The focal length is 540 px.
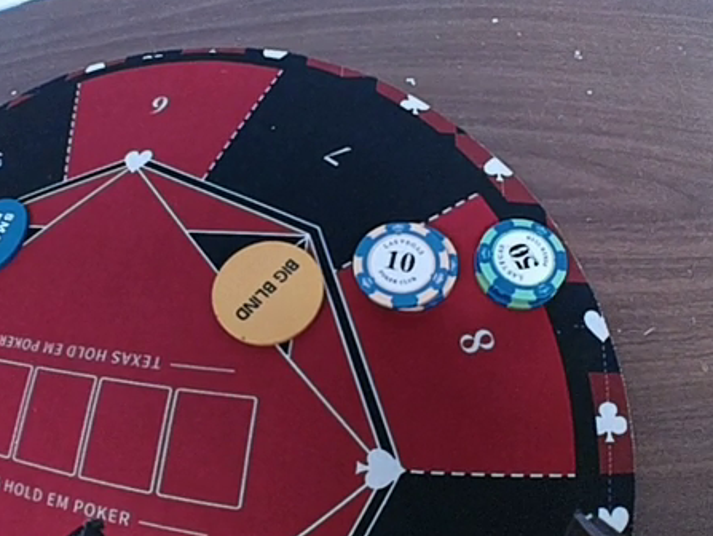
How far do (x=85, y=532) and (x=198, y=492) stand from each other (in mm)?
115

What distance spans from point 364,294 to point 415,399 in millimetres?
50

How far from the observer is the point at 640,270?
0.756 feet

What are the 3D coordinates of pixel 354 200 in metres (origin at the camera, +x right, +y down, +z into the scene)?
(-0.001, -0.032, 0.253)

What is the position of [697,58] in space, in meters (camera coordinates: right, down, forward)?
(0.238, -0.145, 0.305)

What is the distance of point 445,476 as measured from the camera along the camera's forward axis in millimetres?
191

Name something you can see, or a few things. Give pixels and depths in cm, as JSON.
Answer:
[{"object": "round poker mat", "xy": [452, 420], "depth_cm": 20.1}]

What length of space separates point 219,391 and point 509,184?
0.16m

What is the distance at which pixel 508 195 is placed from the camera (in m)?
0.25

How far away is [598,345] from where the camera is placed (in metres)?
0.21

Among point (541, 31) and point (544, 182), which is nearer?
point (544, 182)

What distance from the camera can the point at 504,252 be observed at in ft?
0.75

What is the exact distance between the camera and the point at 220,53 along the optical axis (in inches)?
12.43

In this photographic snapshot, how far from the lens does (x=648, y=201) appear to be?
0.25 m

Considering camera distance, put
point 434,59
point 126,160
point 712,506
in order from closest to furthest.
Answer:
point 712,506 → point 126,160 → point 434,59

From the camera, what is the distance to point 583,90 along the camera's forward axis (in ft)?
0.95

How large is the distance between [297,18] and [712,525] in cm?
36.5

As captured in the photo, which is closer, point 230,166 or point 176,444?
point 176,444
